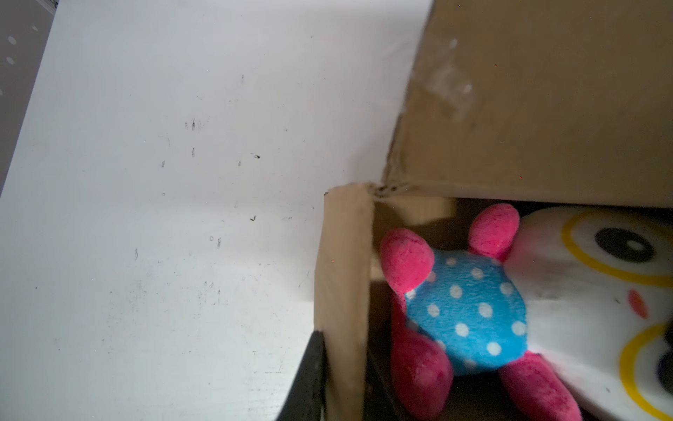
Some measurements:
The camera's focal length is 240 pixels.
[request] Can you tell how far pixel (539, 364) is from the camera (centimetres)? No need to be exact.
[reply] It's roughly 14 centimetres from the lens.
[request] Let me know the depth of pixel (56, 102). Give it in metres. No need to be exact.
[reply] It's 0.33 metres away.
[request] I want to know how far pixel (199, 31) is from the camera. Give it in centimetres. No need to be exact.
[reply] It's roughly 35 centimetres from the lens.
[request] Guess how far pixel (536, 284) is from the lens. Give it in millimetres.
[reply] The camera is 147 millimetres from pixel (536, 284).
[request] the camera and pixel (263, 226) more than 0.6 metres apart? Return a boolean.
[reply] False
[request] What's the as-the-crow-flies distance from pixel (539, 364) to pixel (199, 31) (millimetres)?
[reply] Just about 508 millimetres.
